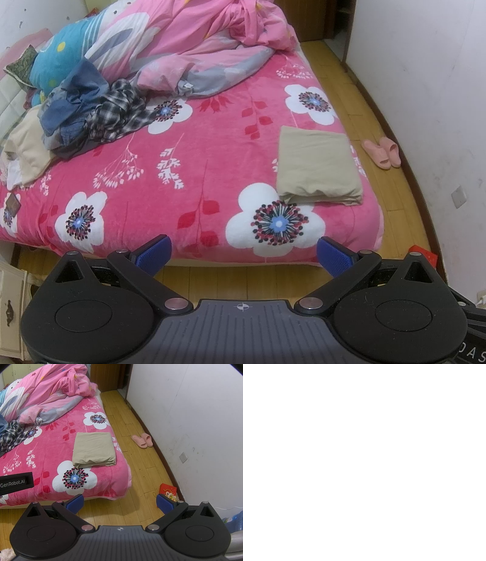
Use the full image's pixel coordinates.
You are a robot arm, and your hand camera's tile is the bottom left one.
lens-to-white wall at (x=189, y=409) distance = 73.3 cm
the red printed box at (x=167, y=490) vs the wooden floor at (x=136, y=458) nearer = the red printed box
point (x=100, y=385) depth from viewpoint = 205.9 cm
point (x=161, y=446) vs point (x=96, y=379) nearer = point (x=161, y=446)
point (x=34, y=487) depth (from camera) = 47.6 cm
